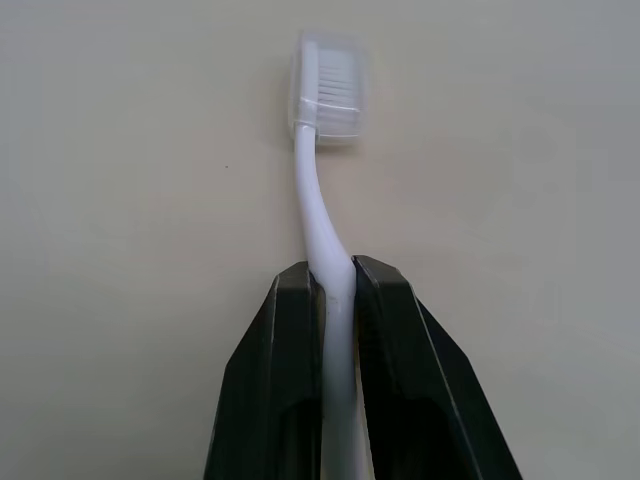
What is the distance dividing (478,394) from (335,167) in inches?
3.00

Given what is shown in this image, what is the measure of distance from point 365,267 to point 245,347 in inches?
1.17

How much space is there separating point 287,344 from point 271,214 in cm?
5.5

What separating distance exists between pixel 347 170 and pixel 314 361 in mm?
70

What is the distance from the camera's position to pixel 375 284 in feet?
0.237

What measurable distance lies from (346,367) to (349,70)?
0.267 ft

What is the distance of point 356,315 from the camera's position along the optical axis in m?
0.082

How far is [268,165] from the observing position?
0.385ft

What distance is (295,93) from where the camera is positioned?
4.33 inches

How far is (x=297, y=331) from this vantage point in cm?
6.4

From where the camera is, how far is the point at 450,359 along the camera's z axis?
63 mm

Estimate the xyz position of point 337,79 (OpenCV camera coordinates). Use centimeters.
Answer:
(0.6, -4.5, 11.1)

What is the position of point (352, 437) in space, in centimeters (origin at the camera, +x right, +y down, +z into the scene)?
(0.7, 3.9, 7.7)

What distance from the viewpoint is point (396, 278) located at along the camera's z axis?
7.5 centimetres

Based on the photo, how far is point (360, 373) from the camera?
3.11 inches

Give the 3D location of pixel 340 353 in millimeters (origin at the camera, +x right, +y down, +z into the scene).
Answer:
(5, 23, 79)

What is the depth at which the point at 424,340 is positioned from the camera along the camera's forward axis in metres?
0.065

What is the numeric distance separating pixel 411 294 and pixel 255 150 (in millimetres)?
70
